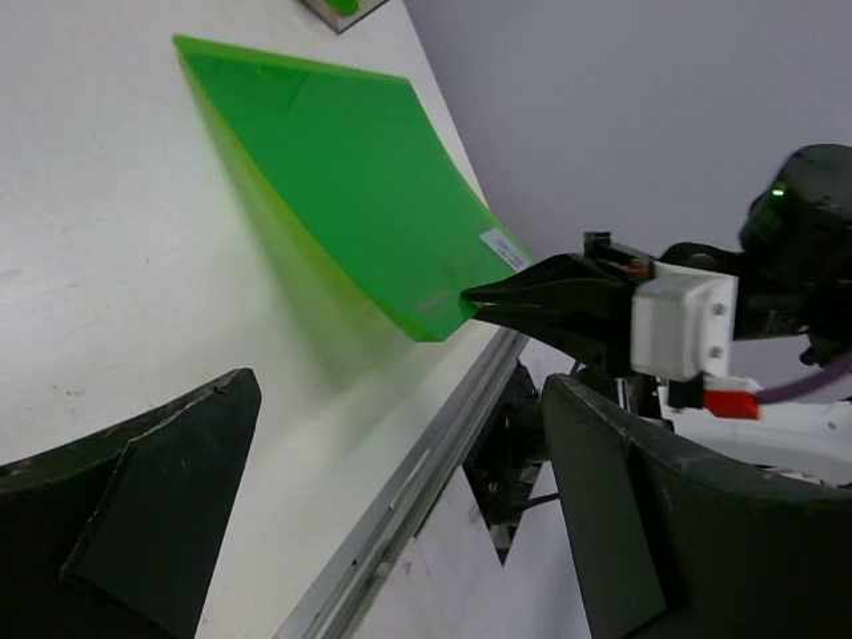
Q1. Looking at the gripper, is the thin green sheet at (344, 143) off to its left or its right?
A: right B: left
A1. B

